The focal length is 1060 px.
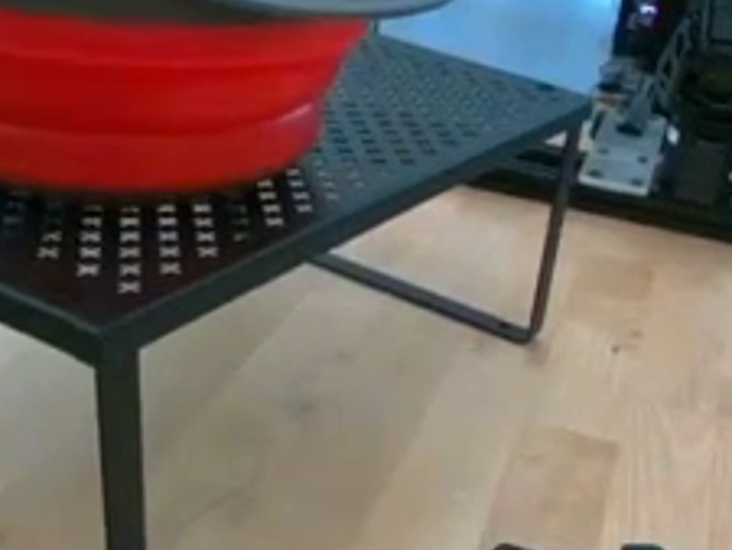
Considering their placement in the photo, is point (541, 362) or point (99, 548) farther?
point (541, 362)

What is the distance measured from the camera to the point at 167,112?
12.60 inches

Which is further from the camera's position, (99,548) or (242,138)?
(99,548)

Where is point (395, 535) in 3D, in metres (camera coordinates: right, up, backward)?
(0.012, -0.107, -0.426)

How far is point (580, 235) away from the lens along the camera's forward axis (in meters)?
0.72

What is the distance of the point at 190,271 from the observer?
320 millimetres

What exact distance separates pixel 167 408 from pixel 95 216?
0.558ft

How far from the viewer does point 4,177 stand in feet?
1.11

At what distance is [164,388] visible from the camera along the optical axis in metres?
0.51

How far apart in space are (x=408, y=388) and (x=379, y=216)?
16.3cm

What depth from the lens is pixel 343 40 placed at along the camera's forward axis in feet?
1.13

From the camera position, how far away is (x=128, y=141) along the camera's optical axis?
32.5 cm

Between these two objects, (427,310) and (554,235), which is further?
(427,310)

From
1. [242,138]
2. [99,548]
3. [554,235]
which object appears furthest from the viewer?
[554,235]

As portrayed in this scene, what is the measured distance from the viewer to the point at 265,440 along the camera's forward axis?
0.48 metres

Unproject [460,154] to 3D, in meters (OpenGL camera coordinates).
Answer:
(0.040, 0.048, -0.435)

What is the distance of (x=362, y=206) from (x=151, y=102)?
8.8 centimetres

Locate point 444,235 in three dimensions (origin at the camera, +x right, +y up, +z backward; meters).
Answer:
(0.053, 0.024, -0.695)

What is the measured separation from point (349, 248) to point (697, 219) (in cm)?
25.7

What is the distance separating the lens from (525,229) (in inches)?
28.28

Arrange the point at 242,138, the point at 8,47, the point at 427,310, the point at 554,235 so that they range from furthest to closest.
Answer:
the point at 427,310
the point at 554,235
the point at 242,138
the point at 8,47

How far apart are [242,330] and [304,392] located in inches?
2.53

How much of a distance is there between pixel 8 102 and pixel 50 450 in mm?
194
